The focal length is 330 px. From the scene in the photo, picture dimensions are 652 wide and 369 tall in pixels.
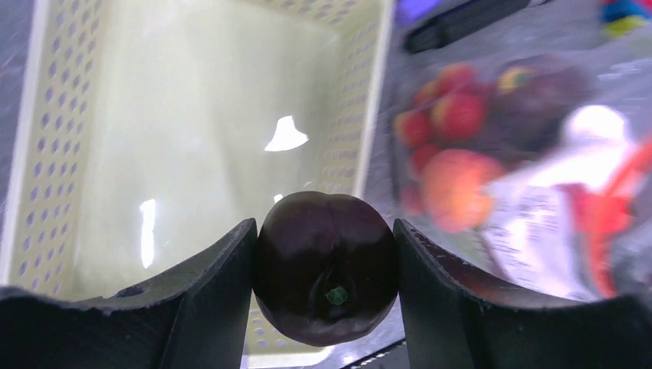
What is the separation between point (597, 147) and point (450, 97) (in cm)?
10.7

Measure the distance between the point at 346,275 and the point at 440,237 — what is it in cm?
18.5

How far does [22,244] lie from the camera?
19.3cm

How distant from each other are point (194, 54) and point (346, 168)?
0.530ft

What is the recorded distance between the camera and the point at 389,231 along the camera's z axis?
132 mm

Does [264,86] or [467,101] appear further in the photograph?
[264,86]

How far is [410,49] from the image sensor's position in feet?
1.105

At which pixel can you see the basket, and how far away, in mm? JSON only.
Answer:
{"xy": [46, 154], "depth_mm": 202}

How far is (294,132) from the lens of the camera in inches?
12.36

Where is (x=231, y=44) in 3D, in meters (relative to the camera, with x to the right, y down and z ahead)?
(-0.087, -0.124, 0.290)

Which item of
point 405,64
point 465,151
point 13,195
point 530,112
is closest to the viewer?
point 13,195

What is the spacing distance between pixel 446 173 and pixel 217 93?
0.665 ft

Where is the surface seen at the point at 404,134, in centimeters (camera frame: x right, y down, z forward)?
(6.8, -4.8, 30.8)

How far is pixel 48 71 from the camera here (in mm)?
190

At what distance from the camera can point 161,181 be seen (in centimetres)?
27.8

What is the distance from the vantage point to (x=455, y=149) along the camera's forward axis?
26.1 centimetres

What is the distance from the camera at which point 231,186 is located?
0.298 meters

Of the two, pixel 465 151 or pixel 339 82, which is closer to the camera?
pixel 465 151
